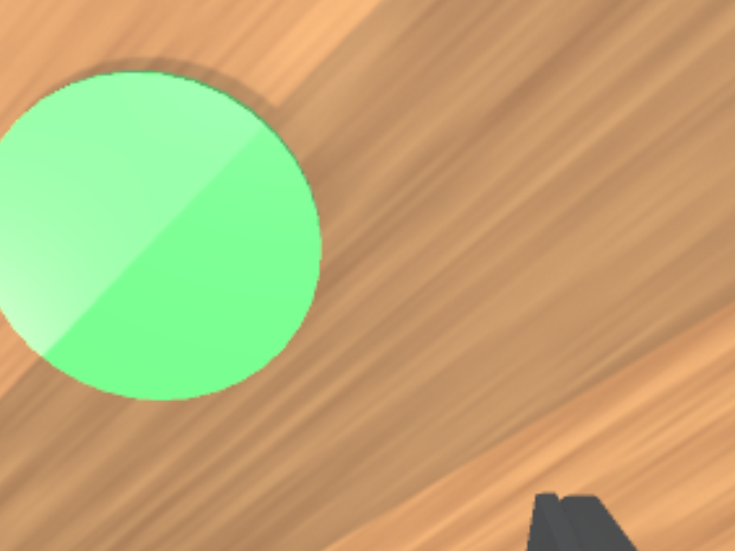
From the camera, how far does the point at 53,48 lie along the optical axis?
0.770 ft

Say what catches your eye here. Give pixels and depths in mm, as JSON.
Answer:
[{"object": "coaster", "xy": [149, 235], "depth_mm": 251}]

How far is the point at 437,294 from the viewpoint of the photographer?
26.4 centimetres

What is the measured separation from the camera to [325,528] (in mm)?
294

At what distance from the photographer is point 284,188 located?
24.7 cm
